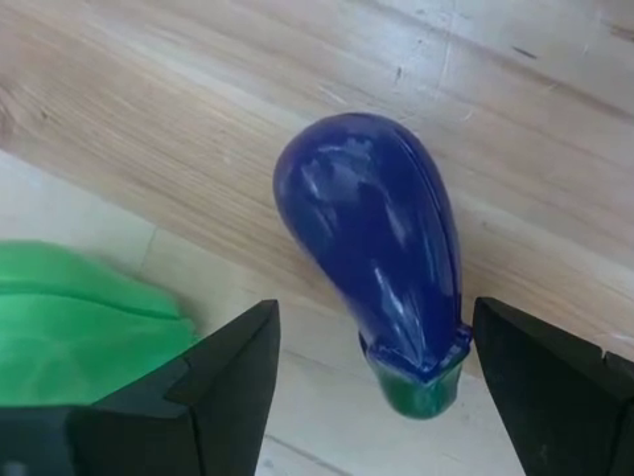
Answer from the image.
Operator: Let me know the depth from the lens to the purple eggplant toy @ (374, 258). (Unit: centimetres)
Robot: 8.5
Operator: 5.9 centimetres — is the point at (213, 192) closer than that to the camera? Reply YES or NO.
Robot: NO
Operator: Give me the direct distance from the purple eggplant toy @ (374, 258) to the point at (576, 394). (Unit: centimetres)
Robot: 4.1
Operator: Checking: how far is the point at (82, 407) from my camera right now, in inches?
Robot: 1.5
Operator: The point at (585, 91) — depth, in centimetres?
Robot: 10.2
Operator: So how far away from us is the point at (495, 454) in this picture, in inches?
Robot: 4.6
